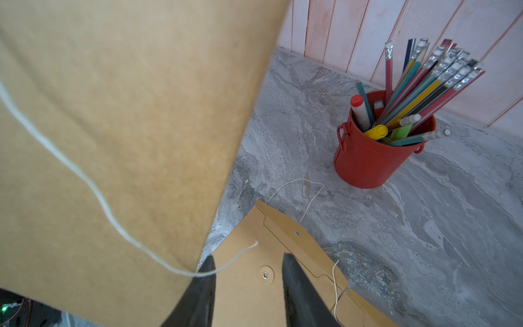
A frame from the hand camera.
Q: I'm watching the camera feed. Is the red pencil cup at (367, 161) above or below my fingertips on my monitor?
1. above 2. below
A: 1.
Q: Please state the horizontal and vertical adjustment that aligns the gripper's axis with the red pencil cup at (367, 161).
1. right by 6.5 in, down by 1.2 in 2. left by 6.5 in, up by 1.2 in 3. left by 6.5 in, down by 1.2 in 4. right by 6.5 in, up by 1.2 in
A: 1.
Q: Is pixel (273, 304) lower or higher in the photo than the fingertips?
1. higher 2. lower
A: 2.
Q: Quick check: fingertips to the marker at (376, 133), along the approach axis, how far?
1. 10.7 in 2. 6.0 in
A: 2.
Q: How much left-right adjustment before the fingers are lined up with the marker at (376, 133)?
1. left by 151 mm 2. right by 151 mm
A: 2.
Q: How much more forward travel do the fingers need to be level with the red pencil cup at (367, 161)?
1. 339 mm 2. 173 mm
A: 2.
